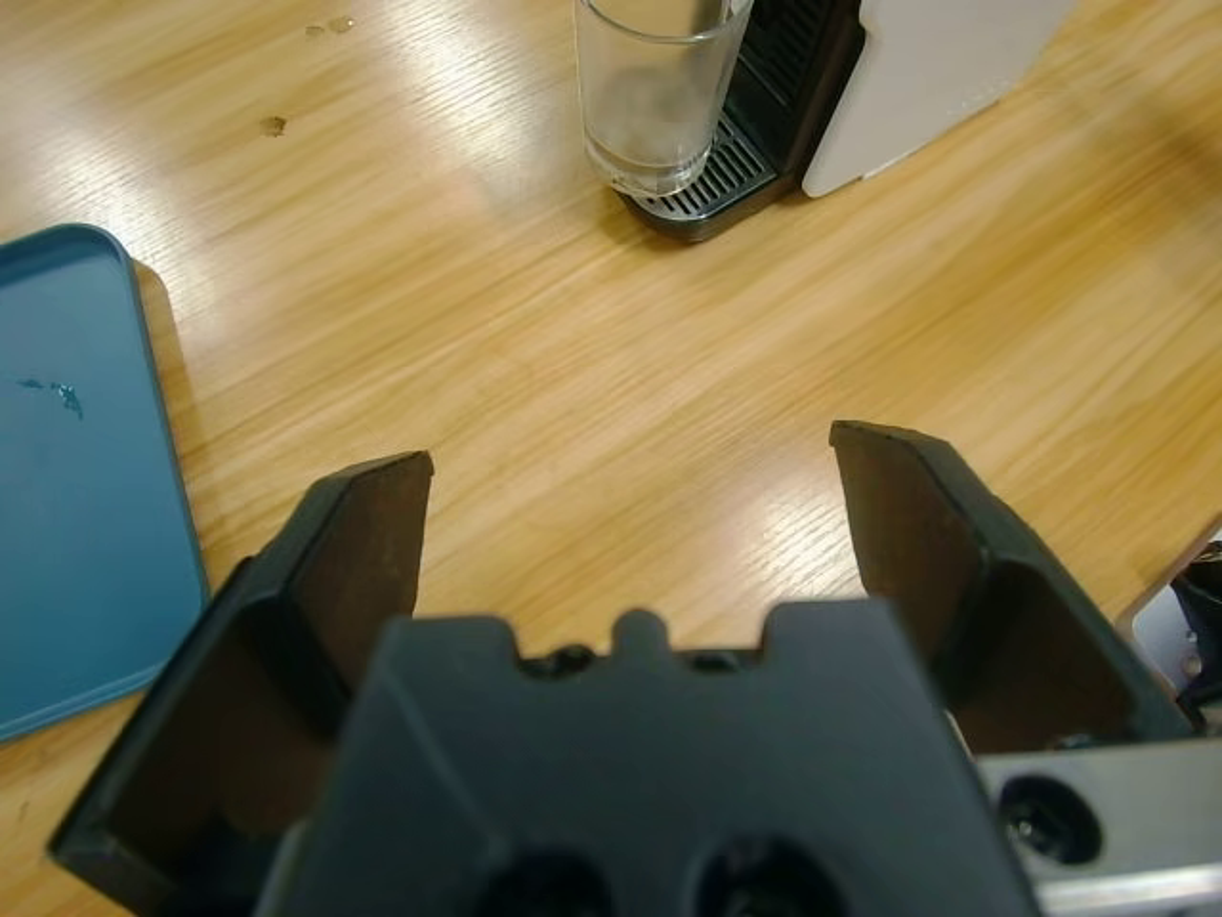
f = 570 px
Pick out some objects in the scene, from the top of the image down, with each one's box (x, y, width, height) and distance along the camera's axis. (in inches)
1. clear drinking glass: [575, 0, 177, 197]; 8.9 in
2. coffee machine: [624, 0, 449, 241]; 10.1 in
3. blue tray: [0, 225, 206, 514]; 9.8 in

